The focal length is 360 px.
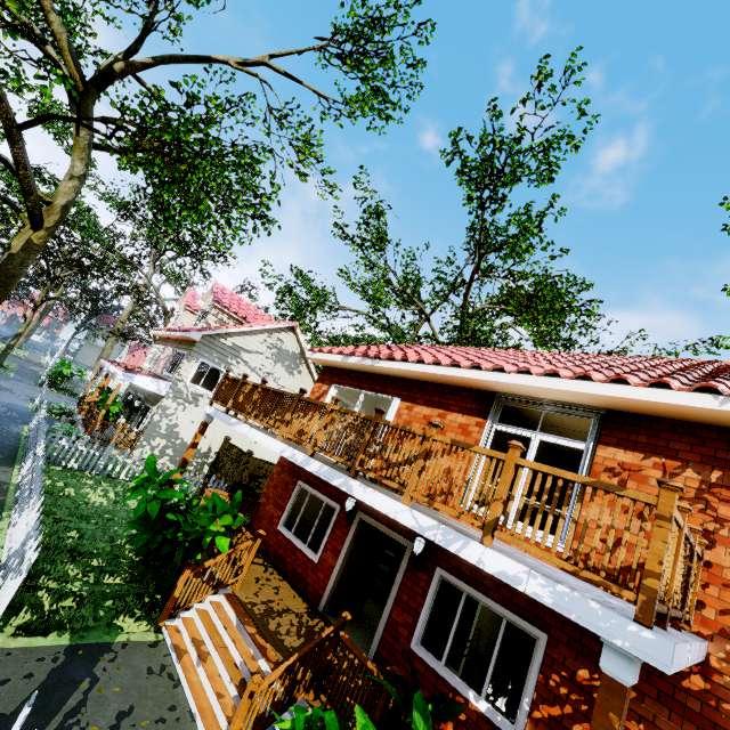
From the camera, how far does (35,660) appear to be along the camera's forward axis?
16.1ft

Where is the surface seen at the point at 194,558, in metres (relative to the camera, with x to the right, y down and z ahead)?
(-3.41, 3.86, 7.29)

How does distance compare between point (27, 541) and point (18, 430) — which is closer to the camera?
point (27, 541)

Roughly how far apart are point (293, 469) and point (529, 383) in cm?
732

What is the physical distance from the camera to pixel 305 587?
8648 millimetres

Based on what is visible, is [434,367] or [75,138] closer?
[434,367]

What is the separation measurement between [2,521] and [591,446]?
11.8 meters

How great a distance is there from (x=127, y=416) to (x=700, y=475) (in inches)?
909

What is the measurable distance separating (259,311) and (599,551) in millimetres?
18851

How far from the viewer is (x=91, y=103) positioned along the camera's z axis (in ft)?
29.3

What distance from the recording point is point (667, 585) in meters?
3.22

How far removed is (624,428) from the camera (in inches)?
232

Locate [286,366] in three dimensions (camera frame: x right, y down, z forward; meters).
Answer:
(-4.43, 0.10, 20.70)

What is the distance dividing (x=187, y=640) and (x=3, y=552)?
391 centimetres

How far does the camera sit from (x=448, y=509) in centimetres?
408

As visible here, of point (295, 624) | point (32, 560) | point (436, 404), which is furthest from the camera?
point (436, 404)

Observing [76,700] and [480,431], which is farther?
[480,431]

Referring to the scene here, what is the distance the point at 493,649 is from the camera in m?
5.80

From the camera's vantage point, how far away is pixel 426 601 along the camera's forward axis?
665 centimetres

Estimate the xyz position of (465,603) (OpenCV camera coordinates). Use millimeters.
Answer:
(1760, 4166, 6363)

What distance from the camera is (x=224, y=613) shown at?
671 cm

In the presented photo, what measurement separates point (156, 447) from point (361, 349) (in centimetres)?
1156

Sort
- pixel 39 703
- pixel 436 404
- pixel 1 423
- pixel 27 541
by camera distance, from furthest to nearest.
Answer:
1. pixel 1 423
2. pixel 436 404
3. pixel 27 541
4. pixel 39 703
